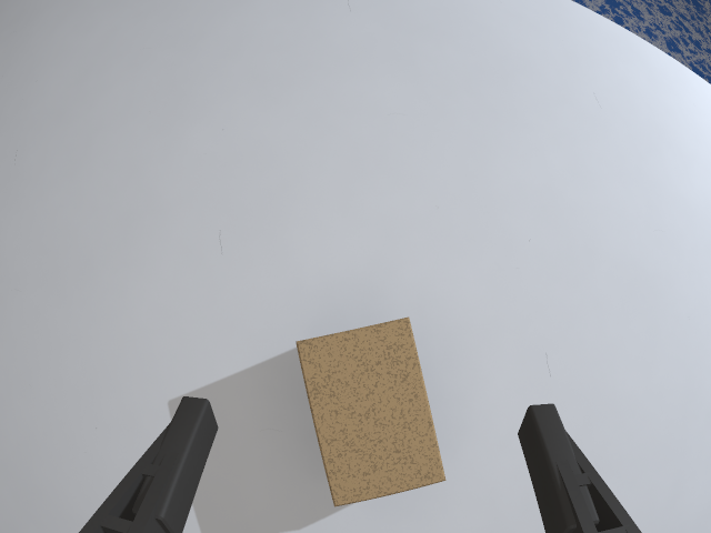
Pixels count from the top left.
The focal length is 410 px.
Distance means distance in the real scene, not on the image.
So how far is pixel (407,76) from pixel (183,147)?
Around 13.4 cm, point to point.
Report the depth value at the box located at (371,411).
The depth is 15.1 cm.
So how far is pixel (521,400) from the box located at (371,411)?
Estimated: 8.3 cm.
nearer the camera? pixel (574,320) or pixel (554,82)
It's pixel (574,320).
